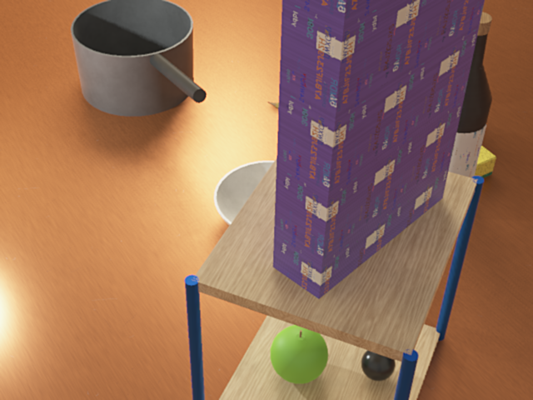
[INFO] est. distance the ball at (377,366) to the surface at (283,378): 4.2in.
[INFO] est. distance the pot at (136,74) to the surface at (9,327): 18.5in.
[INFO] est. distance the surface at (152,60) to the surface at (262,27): 14.5in.
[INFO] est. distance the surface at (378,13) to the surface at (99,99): 33.9in.
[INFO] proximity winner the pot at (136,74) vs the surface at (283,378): The surface at (283,378).
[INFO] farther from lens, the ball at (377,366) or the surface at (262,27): The surface at (262,27).
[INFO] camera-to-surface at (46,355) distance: 39.2in.
